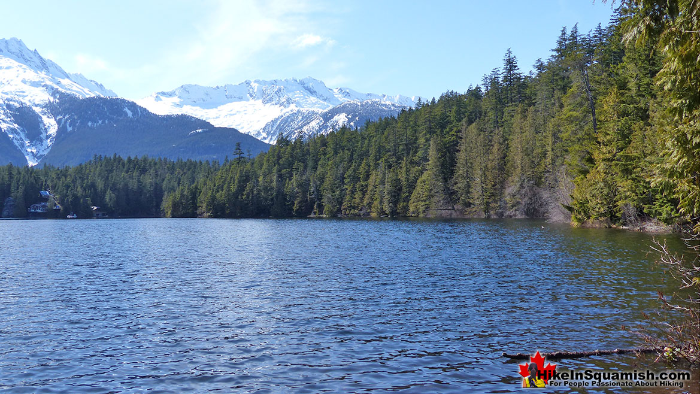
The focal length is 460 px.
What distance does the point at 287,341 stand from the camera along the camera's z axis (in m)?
16.6

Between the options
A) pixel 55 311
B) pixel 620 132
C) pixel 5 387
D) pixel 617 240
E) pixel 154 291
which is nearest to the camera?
pixel 5 387

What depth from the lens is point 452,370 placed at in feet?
43.9

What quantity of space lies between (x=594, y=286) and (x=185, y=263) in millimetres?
29740

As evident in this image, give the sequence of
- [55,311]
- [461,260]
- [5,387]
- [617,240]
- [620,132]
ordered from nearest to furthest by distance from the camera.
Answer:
[5,387], [55,311], [461,260], [617,240], [620,132]

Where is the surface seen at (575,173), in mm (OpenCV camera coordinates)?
(32714, -3350, 66812)

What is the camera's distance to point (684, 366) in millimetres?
12453

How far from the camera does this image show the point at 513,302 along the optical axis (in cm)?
2150

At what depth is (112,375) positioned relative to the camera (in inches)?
534

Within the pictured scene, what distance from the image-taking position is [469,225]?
78.1 meters

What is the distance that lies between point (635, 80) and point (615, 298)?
4664 centimetres

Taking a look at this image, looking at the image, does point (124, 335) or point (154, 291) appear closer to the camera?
point (124, 335)

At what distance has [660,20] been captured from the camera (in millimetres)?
14594

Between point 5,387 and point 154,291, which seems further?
point 154,291

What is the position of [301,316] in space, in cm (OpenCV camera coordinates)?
(-211, 520, 2003)

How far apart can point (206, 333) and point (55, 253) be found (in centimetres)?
3689

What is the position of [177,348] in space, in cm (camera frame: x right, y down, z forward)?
(-602, 528, 1605)

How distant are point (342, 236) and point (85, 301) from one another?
41757mm

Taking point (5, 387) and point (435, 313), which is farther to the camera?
point (435, 313)

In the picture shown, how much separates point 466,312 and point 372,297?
17.2 feet

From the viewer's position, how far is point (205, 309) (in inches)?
848

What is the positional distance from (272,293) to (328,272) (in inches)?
280

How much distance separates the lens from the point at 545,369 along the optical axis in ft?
42.0
